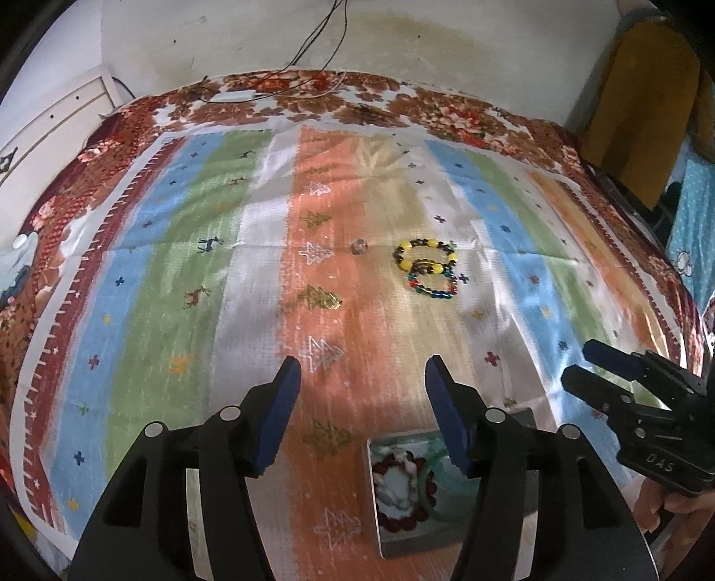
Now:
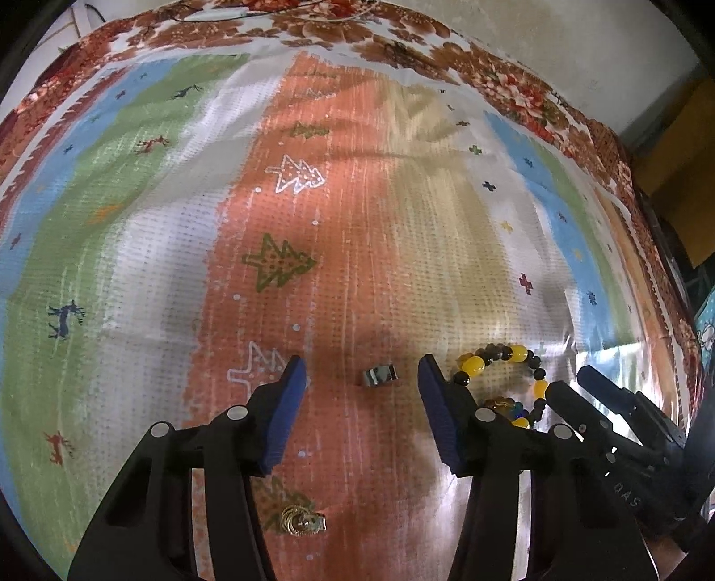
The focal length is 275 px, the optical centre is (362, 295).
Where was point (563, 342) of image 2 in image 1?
[473, 244]
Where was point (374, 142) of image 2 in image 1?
[352, 171]
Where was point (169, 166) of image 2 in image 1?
[252, 189]
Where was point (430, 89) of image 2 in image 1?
[385, 135]
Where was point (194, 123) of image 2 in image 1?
[258, 170]
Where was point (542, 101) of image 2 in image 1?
[480, 118]
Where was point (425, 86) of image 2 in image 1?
[382, 134]
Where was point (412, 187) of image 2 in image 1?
[372, 188]
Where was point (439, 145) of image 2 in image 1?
[389, 167]
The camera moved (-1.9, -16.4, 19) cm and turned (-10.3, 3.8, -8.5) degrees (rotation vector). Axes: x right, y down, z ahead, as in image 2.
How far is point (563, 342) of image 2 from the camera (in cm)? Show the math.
Same point in image 1: (473, 244)
Lens distortion: too large to triangulate
Depth ≈ 19.1 cm
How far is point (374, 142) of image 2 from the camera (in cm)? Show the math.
Same point in image 1: (352, 171)
Lens distortion: too large to triangulate
Depth ≈ 22.6 cm
